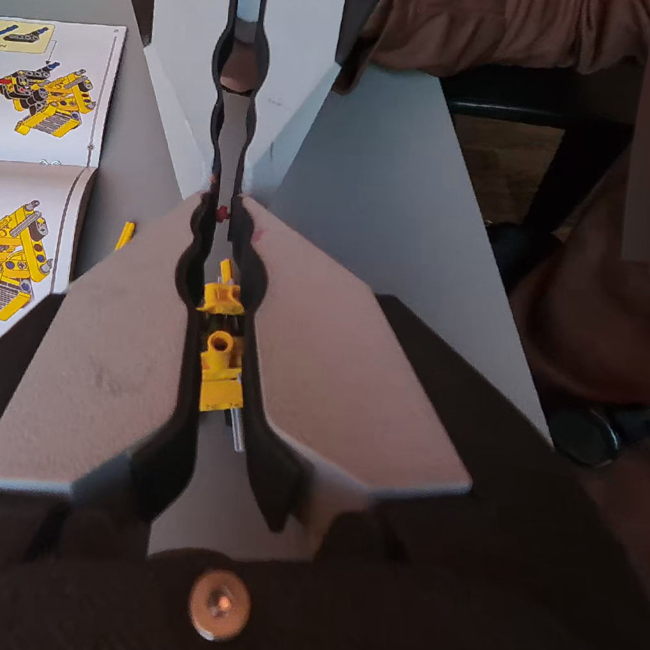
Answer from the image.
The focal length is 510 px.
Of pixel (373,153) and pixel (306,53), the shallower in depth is pixel (306,53).
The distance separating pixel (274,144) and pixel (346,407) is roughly 4 inches.
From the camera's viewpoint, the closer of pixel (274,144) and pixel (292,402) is pixel (292,402).
